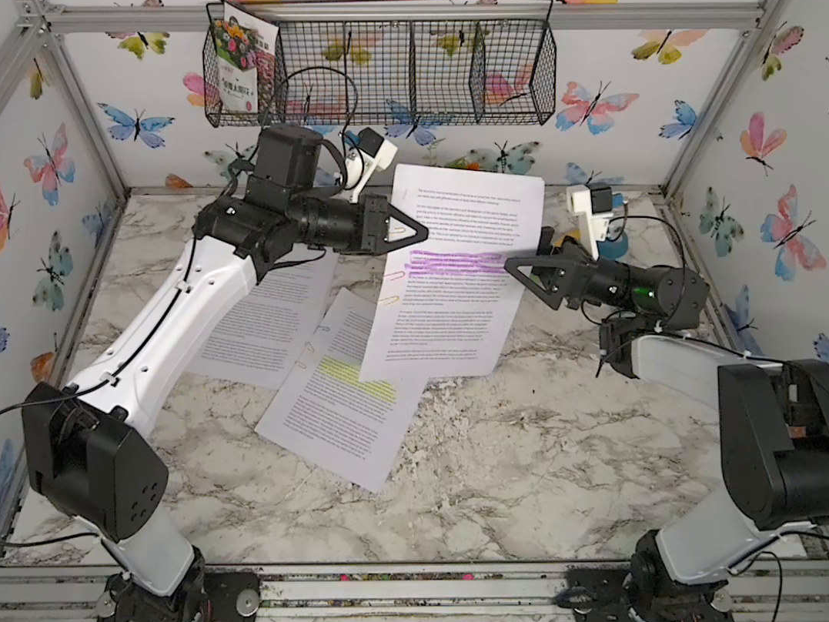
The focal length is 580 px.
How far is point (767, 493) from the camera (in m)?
0.47
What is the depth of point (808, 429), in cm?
51.7
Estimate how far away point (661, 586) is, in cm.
65.6
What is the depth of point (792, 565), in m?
0.80
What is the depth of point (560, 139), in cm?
117.1
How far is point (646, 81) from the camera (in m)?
1.05
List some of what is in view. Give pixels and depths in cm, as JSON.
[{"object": "seed packet in basket", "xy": [242, 42], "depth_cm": 89.6}]
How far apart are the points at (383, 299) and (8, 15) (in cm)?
75.6
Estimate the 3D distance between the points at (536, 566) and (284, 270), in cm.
63.2
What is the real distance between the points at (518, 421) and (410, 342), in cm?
27.8
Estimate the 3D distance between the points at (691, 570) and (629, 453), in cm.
27.6
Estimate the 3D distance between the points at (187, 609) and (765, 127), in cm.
112.3
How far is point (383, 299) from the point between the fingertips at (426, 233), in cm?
9.6
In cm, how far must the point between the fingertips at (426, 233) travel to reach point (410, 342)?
15.6
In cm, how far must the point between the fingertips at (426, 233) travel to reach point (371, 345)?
16.2
